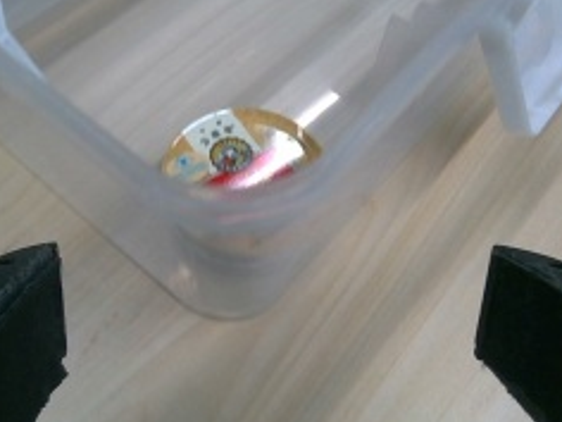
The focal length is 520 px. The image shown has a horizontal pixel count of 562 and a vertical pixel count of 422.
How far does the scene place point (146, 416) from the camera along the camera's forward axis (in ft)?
0.615

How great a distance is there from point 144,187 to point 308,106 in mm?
158

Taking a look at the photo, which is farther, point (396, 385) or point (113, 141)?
point (396, 385)

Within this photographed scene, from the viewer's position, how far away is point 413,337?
0.214 m

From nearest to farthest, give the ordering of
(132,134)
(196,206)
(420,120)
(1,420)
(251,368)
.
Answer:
(1,420)
(196,206)
(251,368)
(132,134)
(420,120)

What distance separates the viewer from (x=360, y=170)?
0.828 feet

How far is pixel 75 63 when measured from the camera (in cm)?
27.0

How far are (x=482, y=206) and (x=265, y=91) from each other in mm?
119

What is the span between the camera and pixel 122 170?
128 mm

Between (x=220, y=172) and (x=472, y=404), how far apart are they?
13.4 centimetres

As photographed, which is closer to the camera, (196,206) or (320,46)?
(196,206)

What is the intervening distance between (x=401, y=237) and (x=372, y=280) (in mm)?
26

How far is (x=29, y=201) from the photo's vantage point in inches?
8.92

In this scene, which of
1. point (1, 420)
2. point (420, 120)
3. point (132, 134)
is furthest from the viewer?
point (420, 120)

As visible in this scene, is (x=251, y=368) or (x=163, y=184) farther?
(x=251, y=368)

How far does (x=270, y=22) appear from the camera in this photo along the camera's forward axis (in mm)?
297

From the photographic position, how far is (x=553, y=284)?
0.280ft

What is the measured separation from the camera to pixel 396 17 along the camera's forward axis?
1.008 ft

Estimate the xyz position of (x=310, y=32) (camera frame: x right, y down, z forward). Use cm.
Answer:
(1.5, -9.9, 29.6)

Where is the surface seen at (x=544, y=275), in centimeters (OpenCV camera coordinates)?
(4.2, 1.1, 8.7)

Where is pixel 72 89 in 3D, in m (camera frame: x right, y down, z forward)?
(-0.108, -0.063, 0.261)

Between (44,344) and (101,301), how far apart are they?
13.0cm

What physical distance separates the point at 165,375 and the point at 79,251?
2.64 inches
